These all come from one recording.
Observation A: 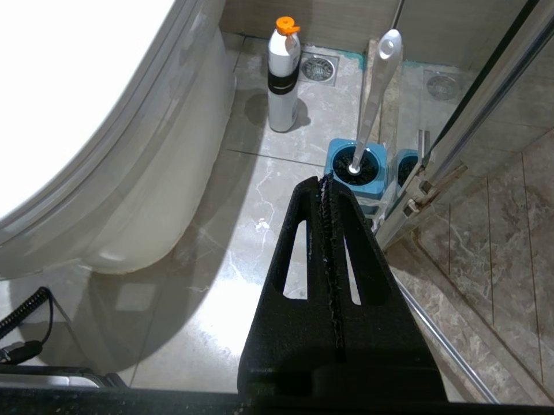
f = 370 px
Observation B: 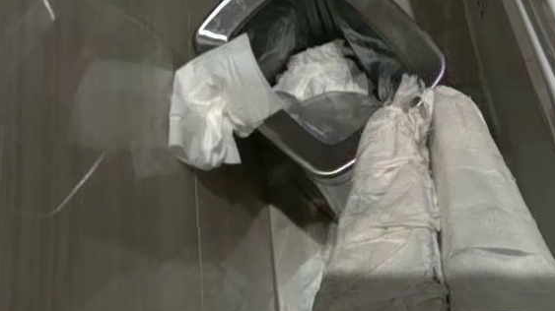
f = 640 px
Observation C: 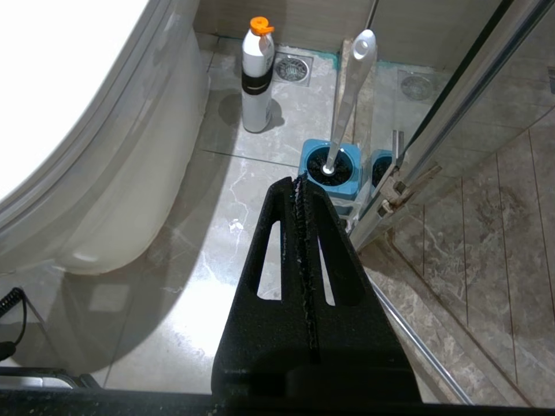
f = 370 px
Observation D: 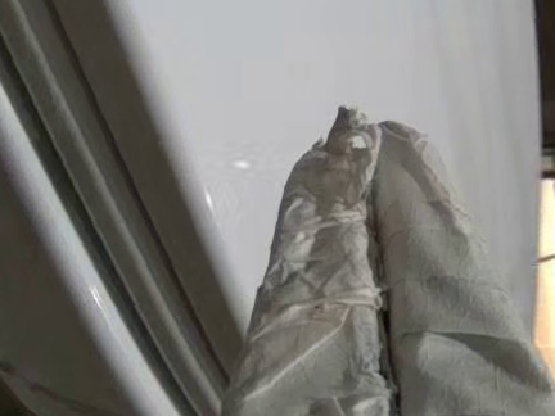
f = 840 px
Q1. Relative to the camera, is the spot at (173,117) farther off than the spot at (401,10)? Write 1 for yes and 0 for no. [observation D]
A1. 0

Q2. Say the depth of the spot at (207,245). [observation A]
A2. 74.3 cm from the camera.

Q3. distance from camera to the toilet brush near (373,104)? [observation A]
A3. Somewhere near 46.7 cm.

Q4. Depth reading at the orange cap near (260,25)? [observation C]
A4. Around 61.4 cm.

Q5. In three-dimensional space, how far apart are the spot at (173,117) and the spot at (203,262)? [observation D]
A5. It's about 3.9 cm.

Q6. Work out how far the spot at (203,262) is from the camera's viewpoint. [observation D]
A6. Roughly 21.0 cm from the viewpoint.

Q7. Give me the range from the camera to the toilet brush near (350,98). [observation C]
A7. 46.4 cm from the camera.

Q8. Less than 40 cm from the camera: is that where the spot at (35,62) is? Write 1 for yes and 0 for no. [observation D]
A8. 1

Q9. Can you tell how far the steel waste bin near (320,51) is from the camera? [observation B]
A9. It's 76.5 cm away.

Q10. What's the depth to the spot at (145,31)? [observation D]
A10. Its depth is about 18.4 cm.

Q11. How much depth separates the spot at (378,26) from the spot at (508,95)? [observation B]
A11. Roughly 16.4 cm farther from the camera.

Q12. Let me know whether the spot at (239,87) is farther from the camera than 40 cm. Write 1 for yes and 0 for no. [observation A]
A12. 1

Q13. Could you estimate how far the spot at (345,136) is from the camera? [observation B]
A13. 60.2 cm.

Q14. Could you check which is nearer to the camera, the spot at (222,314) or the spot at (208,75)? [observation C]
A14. The spot at (222,314) is nearer the lens.

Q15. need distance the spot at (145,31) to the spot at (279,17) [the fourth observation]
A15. roughly 5.8 cm

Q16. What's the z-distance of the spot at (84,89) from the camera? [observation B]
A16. About 43.3 cm from the camera.

